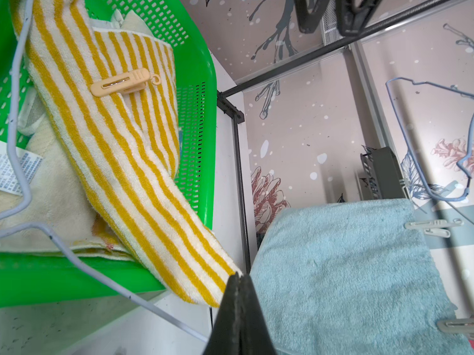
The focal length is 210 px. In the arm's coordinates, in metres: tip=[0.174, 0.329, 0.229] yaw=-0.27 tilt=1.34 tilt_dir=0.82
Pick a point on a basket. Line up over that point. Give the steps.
Basket: at (15, 285)
Where the gripper would land: (81, 292)
Offset right in the image ≈ -0.035 m
Offset up in the image ≈ 0.001 m
Image right, in the arm's axes = (cos(yaw), sin(yaw)) = (cos(-0.27), sin(-0.27)) = (0.964, -0.267)
Image up, in the arm's axes = (-sin(yaw), cos(yaw)) = (0.267, 0.964)
Move = offset right × image right + offset up × image up = -0.035 × (0.964, -0.267) + 0.001 × (0.267, 0.964) = (-0.033, 0.010) m
Target = tip + move = (0.174, 0.329) + (-0.033, 0.010) = (0.141, 0.339) m
Distance to move = √((-0.033)² + 0.010²) = 0.034 m
Lined up before the move (within 0.02 m)? 0.034 ≥ 0.02, so no
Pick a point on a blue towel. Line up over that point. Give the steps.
Blue towel: at (346, 277)
Where the gripper would land: (81, 292)
Offset right in the image ≈ 0.348 m
Offset up in the image ≈ 0.039 m
Image right, in the arm's axes = (cos(yaw), sin(yaw)) = (cos(-0.27), sin(-0.27)) = (0.964, -0.267)
Image up, in the arm's axes = (-sin(yaw), cos(yaw)) = (0.267, 0.964)
Move = offset right × image right + offset up × image up = 0.348 × (0.964, -0.267) + 0.039 × (0.267, 0.964) = (0.346, -0.055) m
Target = tip + move = (0.174, 0.329) + (0.346, -0.055) = (0.520, 0.274) m
Distance to move = √(0.346² + (-0.055)²) = 0.350 m
Lined up before the move (within 0.02 m)? 0.350 ≥ 0.02, so no
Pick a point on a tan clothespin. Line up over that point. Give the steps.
Tan clothespin: at (127, 82)
Where the gripper would land: (81, 292)
Offset right in the image ≈ -0.022 m, ignoring height (the point only appears right of the landing spot because of the viewpoint)
Offset up in the image ≈ 0.184 m
Image right, in the arm's axes = (cos(yaw), sin(yaw)) = (cos(-0.27), sin(-0.27)) = (0.964, -0.267)
Image up, in the arm's axes = (-sin(yaw), cos(yaw)) = (0.267, 0.964)
Move = offset right × image right + offset up × image up = -0.022 × (0.964, -0.267) + 0.184 × (0.267, 0.964) = (0.028, 0.183) m
Target = tip + move = (0.174, 0.329) + (0.028, 0.183) = (0.202, 0.512) m
Distance to move = √(0.028² + 0.183²) = 0.185 m
Lined up before the move (within 0.02 m)? 0.185 ≥ 0.02, so no
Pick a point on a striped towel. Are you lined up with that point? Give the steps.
Striped towel: at (133, 194)
Where the gripper would land: (81, 292)
Offset right in the image ≈ 0.022 m
Offset up in the image ≈ 0.078 m
Image right, in the arm's axes = (cos(yaw), sin(yaw)) = (cos(-0.27), sin(-0.27)) = (0.964, -0.267)
Image up, in the arm's axes = (-sin(yaw), cos(yaw)) = (0.267, 0.964)
Move = offset right × image right + offset up × image up = 0.022 × (0.964, -0.267) + 0.078 × (0.267, 0.964) = (0.042, 0.069) m
Target = tip + move = (0.174, 0.329) + (0.042, 0.069) = (0.216, 0.398) m
Distance to move = √(0.042² + 0.069²) = 0.081 m
Lined up (within 0.02 m)? 0.081 ≥ 0.02, so no
